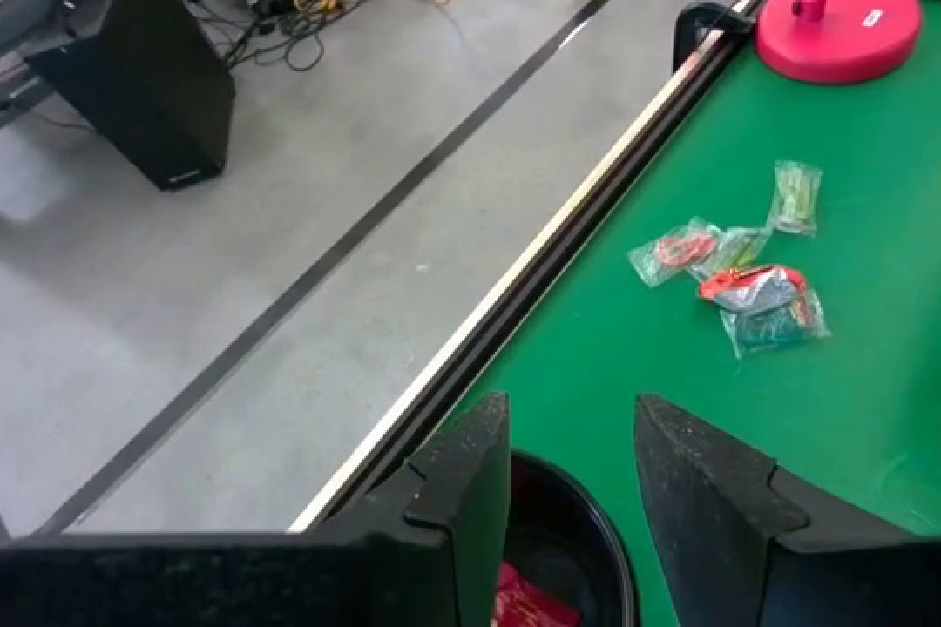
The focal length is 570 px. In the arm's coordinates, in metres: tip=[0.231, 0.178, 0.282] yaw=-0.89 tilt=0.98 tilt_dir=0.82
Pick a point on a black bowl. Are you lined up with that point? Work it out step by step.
Black bowl: pixel (565, 549)
Going straight down, the gripper lands at: (628, 583)
Gap right in the picture ≈ -0.041 m
Gap up in the picture ≈ 0.038 m
Picture right, in the arm's axes = (cos(yaw), sin(yaw)) = (cos(-0.89), sin(-0.89)) = (0.629, -0.777)
Picture up, in the arm's axes = (-sin(yaw), cos(yaw)) = (0.777, 0.629)
Move = gap right · picture right + gap up · picture up = -0.041 · (0.629, -0.777) + 0.038 · (0.777, 0.629) = (0.004, 0.056) m
Target = tip + move = (0.231, 0.178) + (0.004, 0.056) = (0.235, 0.234) m
Length of the move = √(0.004² + 0.056²) = 0.056 m
Lined up (within 0.02 m)? 0.056 ≥ 0.02, so no
